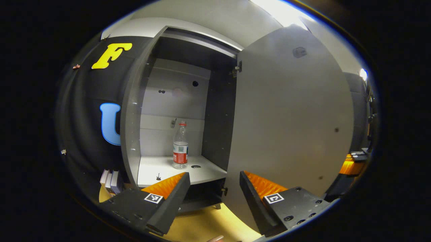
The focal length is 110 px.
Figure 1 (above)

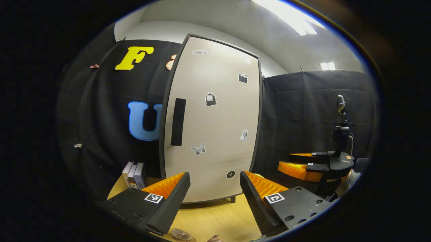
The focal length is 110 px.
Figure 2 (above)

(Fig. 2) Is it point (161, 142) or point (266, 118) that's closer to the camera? Point (161, 142)
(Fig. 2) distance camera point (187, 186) 12.1 cm
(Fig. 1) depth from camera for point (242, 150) 34.2 cm
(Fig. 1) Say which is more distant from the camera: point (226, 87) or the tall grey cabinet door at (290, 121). Point (226, 87)
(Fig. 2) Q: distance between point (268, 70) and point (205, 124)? 220.8 cm
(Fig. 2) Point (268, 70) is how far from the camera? 177.1 cm
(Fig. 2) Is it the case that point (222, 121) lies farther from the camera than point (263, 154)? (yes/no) No
